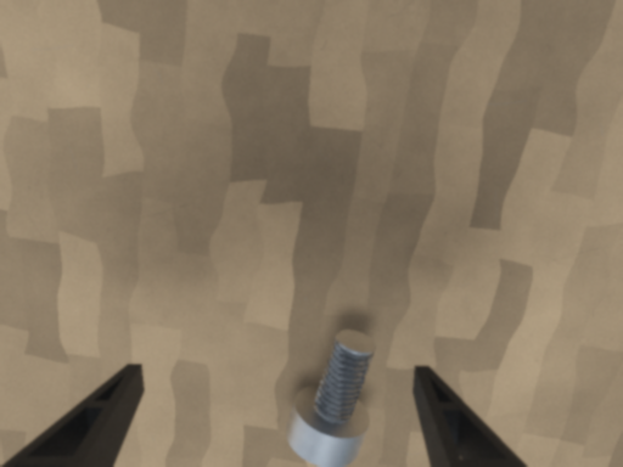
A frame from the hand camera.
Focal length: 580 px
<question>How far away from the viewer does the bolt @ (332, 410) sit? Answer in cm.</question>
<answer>The bolt @ (332, 410) sits about 21.8 centimeters away.</answer>
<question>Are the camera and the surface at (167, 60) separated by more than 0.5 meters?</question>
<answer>nope</answer>
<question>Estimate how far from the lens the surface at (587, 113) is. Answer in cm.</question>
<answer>Roughly 19.9 centimeters.</answer>
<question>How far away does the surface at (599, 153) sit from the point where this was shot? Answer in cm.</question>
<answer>That's 20.4 centimeters.</answer>
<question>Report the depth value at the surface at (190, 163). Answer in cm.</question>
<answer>20.5 centimeters.</answer>
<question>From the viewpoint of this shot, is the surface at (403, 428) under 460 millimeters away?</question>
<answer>yep</answer>
